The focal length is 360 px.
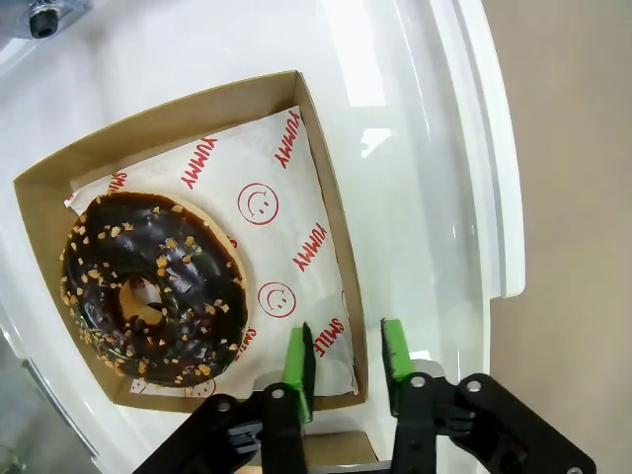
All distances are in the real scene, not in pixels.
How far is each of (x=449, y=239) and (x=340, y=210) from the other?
0.182ft

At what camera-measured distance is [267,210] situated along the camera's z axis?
0.497 feet

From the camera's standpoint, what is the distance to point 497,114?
0.412 ft

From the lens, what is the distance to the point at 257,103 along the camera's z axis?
13.1 centimetres

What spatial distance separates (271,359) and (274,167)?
94 mm

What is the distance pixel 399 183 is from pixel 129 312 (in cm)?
13.8

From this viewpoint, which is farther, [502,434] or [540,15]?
[540,15]

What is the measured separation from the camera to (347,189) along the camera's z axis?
0.481 feet

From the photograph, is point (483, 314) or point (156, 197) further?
point (483, 314)

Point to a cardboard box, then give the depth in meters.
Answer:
(331,211), 0.145 meters

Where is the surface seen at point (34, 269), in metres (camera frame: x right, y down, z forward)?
(-0.163, 0.015, 0.168)

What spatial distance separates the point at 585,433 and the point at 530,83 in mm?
296

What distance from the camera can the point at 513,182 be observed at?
0.441 ft

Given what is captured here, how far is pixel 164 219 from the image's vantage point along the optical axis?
0.14 meters

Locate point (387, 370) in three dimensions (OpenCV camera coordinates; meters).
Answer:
(0.029, 0.046, 0.123)

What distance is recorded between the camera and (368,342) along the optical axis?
0.560 ft

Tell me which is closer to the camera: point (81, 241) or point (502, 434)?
point (502, 434)

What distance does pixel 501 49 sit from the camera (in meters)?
0.13
